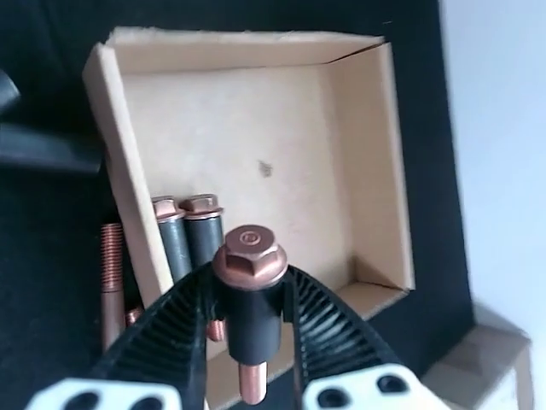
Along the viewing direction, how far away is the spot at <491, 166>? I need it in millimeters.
approximately 342 millimeters
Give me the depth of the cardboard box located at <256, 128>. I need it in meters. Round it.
approximately 0.24 meters
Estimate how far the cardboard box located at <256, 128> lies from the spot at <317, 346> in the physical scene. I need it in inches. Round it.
approximately 7 inches
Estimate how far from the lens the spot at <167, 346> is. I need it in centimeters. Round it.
approximately 9 centimeters
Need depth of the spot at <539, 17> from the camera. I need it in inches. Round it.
approximately 11 inches
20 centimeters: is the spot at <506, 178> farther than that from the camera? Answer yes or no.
yes
